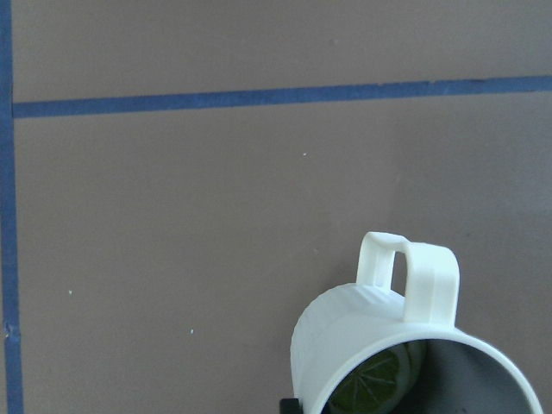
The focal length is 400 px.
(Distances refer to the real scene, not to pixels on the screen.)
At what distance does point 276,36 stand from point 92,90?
0.397 ft

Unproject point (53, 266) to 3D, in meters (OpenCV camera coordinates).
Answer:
(-0.138, 0.036, 0.248)

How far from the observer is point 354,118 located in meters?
0.255

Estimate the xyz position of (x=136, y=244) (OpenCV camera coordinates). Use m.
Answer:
(-0.087, 0.022, 0.250)

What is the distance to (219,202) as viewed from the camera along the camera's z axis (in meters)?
0.252

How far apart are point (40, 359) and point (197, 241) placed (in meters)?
0.120

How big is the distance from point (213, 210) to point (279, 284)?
6.2 centimetres

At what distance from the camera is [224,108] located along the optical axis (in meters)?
0.254

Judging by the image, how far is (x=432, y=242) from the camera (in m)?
0.254

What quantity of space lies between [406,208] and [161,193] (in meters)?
0.155

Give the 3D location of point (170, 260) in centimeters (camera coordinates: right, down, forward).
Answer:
(-6.6, 3.2, 25.0)

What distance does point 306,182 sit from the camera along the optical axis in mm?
254

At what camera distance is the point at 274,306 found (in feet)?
0.822

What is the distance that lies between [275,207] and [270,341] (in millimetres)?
84

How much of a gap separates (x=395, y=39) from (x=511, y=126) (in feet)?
0.305

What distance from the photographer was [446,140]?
0.256 m

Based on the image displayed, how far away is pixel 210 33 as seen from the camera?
255mm

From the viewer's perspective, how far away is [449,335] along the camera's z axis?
0.516 ft
